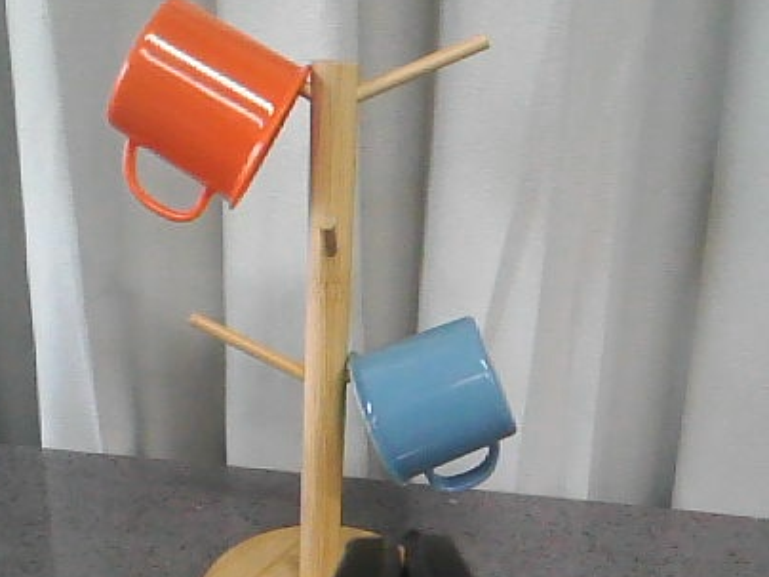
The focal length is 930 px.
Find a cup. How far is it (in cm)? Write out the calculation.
Pixel: (202, 96)
Opposite edges: (118, 76), (264, 158)
Span in pixels = √((264 - 118)² + (158 - 76)²) = 167 px
Physical span ≈ 7.2 cm
Depth = focal length · physical span / span in pixels = 930 · 7.2 / 167 = 40.1 cm
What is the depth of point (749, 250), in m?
0.575
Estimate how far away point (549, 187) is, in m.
0.572
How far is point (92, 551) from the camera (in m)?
0.568
